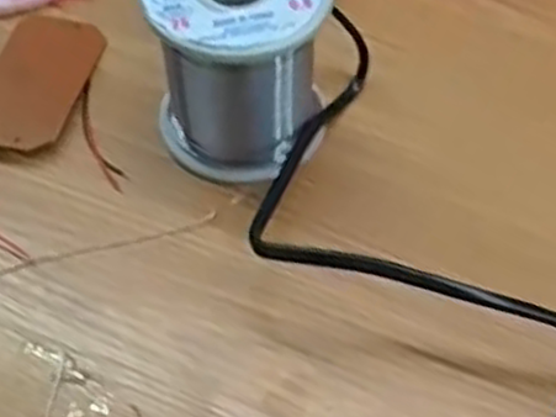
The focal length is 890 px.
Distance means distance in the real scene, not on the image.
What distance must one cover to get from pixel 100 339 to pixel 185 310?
30 mm

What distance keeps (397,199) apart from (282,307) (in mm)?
66

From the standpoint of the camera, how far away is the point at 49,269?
0.311 metres

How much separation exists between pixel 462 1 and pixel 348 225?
0.131 meters

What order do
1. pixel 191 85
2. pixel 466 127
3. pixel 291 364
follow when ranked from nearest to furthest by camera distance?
pixel 291 364 < pixel 191 85 < pixel 466 127

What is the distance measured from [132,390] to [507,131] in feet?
0.591

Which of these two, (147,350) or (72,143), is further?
(72,143)

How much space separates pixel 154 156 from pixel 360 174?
77mm

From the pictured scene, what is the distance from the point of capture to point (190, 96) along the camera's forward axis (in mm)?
325

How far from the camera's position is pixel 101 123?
352 mm

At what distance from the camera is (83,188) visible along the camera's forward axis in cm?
33.2

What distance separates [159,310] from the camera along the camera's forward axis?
0.988 ft

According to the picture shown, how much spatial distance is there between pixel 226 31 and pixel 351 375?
0.117 m

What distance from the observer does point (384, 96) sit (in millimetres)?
361

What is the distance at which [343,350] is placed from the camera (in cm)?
29.1

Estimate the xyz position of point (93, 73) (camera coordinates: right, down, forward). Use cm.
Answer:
(-7.3, -5.3, 36.7)

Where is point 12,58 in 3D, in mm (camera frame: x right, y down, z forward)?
(-106, -59, 372)

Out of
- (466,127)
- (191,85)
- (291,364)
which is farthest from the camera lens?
(466,127)

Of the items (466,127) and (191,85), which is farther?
(466,127)

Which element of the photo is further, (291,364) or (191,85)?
(191,85)

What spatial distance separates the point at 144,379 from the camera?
0.934ft

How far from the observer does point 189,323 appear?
29.9 centimetres

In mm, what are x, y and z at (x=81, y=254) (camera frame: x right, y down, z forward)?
(-68, 16, 314)
